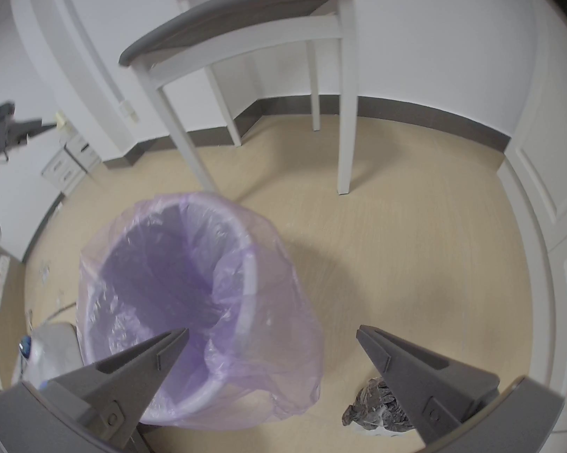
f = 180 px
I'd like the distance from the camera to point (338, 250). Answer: approx. 38.3 cm
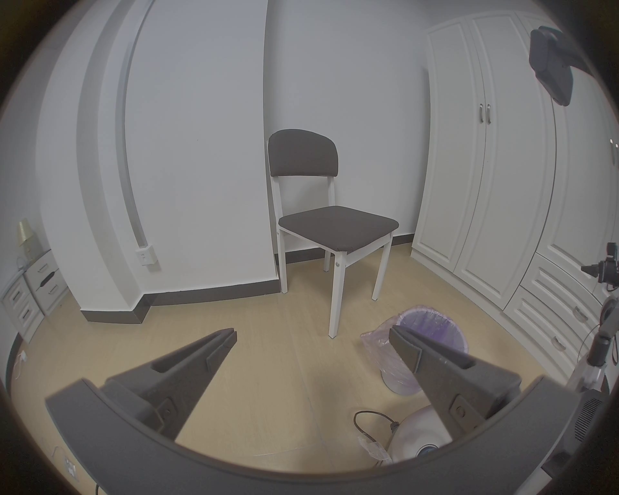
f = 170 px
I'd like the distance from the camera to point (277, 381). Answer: approx. 48.2 cm
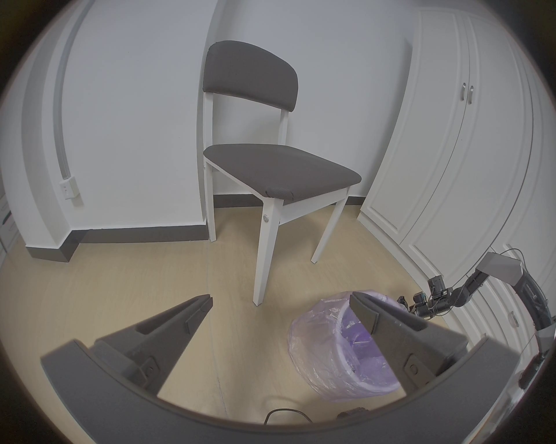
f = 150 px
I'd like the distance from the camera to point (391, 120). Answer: approx. 86.1 cm
